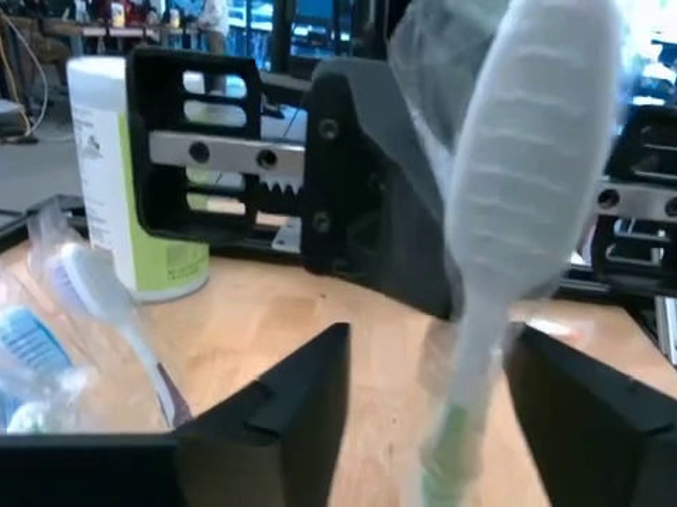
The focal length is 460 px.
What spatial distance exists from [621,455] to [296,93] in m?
1.059

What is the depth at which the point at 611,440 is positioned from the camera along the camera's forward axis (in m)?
0.060

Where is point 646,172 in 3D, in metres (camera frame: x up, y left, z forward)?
(0.025, -0.095, 0.131)

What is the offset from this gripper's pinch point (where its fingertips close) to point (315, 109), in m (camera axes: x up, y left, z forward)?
(0.057, 0.027, 0.011)

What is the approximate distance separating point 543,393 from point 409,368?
0.332 m

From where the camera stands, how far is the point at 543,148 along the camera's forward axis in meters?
0.073

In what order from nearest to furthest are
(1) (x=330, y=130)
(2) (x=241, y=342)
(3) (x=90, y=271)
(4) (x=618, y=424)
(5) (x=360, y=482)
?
(4) (x=618, y=424)
(1) (x=330, y=130)
(3) (x=90, y=271)
(5) (x=360, y=482)
(2) (x=241, y=342)

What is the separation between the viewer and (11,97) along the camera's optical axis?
402.3 cm

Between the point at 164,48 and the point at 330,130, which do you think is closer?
the point at 330,130

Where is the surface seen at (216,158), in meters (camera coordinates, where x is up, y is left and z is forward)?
(0.029, 0.036, 0.141)

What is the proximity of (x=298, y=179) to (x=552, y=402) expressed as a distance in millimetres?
94

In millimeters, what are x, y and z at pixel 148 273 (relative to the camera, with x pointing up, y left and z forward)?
(-19, 177, 448)

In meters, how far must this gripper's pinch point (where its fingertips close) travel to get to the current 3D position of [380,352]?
0.321

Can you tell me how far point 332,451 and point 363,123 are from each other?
7.2cm

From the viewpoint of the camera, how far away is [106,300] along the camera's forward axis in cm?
17.0

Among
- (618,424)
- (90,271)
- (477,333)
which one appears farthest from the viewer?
(90,271)

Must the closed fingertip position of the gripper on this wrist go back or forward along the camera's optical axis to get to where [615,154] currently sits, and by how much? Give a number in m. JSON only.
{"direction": "forward", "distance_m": 0.025}

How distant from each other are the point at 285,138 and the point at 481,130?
74 mm

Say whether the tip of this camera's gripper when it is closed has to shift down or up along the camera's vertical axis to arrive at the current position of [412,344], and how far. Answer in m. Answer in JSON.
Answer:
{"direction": "down", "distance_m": 0.067}

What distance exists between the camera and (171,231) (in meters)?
0.150

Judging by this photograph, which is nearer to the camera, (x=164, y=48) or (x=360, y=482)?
(x=164, y=48)

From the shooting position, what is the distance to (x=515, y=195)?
77 mm

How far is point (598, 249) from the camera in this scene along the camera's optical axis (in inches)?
5.59

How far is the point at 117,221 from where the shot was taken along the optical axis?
0.424 m

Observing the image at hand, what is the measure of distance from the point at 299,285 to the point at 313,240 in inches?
15.47

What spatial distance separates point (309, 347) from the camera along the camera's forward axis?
0.298 ft

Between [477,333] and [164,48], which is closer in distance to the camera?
[477,333]
